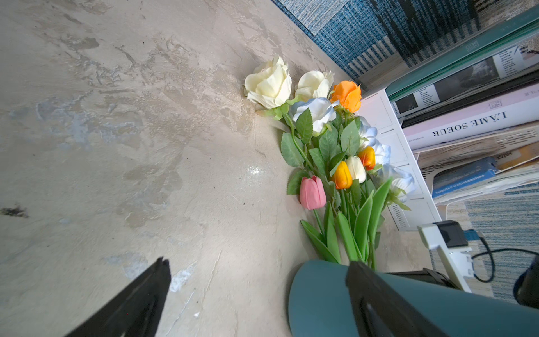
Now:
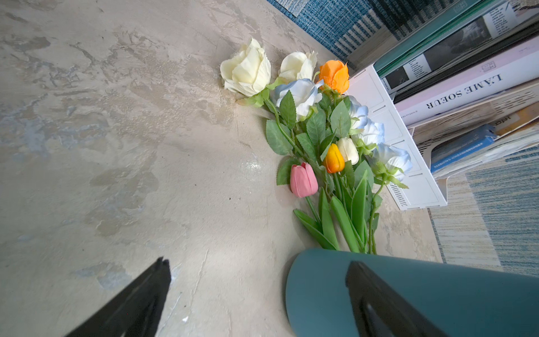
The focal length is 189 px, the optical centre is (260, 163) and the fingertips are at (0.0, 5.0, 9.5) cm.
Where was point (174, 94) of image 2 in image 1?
[201, 100]
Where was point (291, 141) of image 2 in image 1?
[303, 154]
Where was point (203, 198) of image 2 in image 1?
[220, 200]
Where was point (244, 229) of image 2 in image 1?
[254, 234]
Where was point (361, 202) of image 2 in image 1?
[365, 219]
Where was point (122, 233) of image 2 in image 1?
[148, 226]
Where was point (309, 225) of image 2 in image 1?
[314, 237]
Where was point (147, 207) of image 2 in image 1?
[170, 204]
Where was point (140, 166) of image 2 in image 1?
[167, 165]
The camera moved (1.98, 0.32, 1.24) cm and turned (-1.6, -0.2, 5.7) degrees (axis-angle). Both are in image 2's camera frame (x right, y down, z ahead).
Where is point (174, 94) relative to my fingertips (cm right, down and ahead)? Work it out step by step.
Match in image 1: (201, 100)
Lens distortion: small
With the camera's turn undone = (201, 100) rotated by (1.6, 0.2, -5.7) degrees = (195, 100)
Parallax in x = 195 - 174 = 21 px
Pixels from centre = 195 - 260 = -65 px
Depth = (focal length × move right - pixels from centre × move ahead) / parallax = (189 × 1.98 - (-65) × 1.24) / 21 = (374.22 - (-80.6)) / 21 = 454.82 / 21 = 21.7 cm
Right of the camera ≈ -9.9 cm
Down from the camera ≈ -7.5 cm
Offset = (right, down, depth) - fingertips = (-9.9, -7.5, 21.7) - (0.0, 5.0, 9.5) = (-9.9, -12.5, 12.2) cm
Between the fingers? no
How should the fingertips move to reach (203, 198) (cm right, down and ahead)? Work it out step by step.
Match in image 1: (220, 200)
Lens distortion: small
With the camera's turn undone = (220, 200) rotated by (1.6, 0.2, -5.7) degrees = (224, 198)
Parallax in x = 224 - 203 = 21 px
Pixels from centre = 224 - 260 = -36 px
Depth = (focal length × move right - pixels from centre × move ahead) / parallax = (189 × 1.98 - (-36) × 1.24) / 21 = (374.22 - (-44.64)) / 21 = 418.86 / 21 = 19.9 cm
Right of the camera ≈ -6.1 cm
Down from the camera ≈ 3.4 cm
Offset = (right, down, depth) - fingertips = (-6.1, 3.4, 19.9) - (0.0, 5.0, 9.5) = (-6.1, -1.6, 10.4) cm
Between the fingers? no
